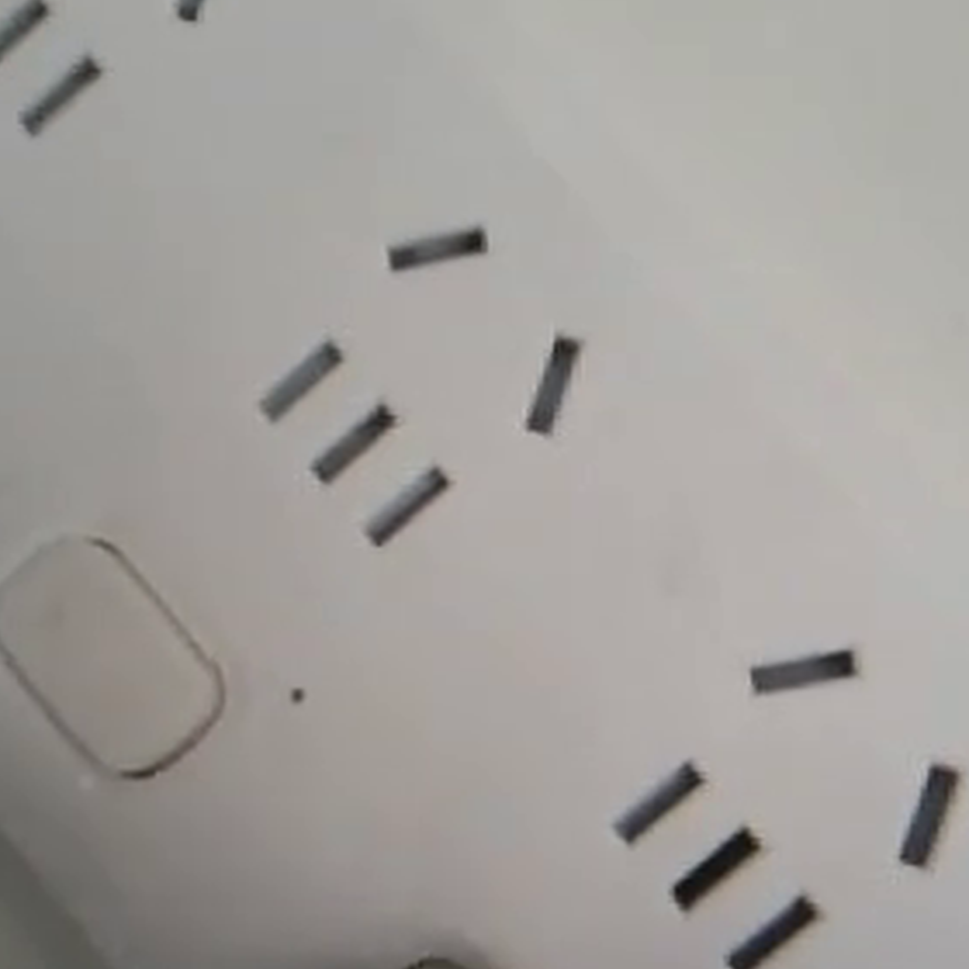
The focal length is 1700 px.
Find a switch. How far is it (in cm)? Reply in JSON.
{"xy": [98, 648], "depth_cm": 12.9}
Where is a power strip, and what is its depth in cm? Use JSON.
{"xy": [167, 309], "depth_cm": 12.9}
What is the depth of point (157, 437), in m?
0.129
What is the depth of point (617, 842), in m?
0.124
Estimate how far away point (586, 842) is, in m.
0.124
